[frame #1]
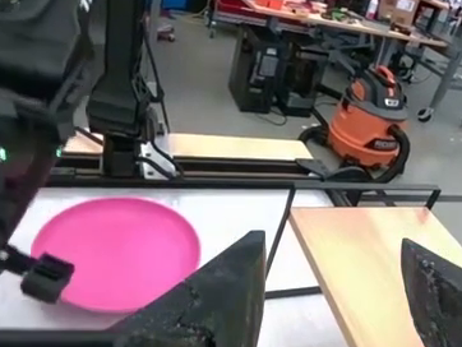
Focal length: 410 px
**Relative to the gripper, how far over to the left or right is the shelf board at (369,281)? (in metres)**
0.067 m right, roughly.

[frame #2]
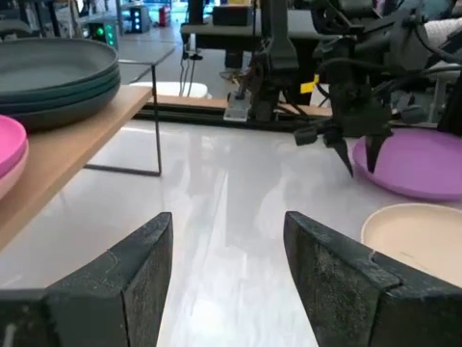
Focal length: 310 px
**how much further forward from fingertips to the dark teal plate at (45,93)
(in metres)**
0.189 m from the fingertips.

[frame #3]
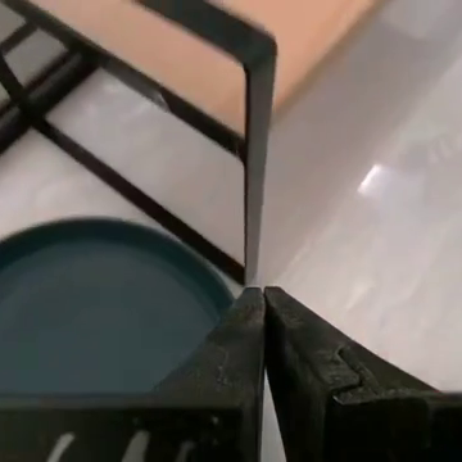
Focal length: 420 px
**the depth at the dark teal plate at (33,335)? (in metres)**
I'd say 0.247 m.

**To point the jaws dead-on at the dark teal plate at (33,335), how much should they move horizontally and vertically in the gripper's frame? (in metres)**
Needs 0.127 m left and 0.085 m down to point at the dark teal plate at (33,335).

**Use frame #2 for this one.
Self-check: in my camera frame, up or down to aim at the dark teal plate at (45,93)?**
Up.

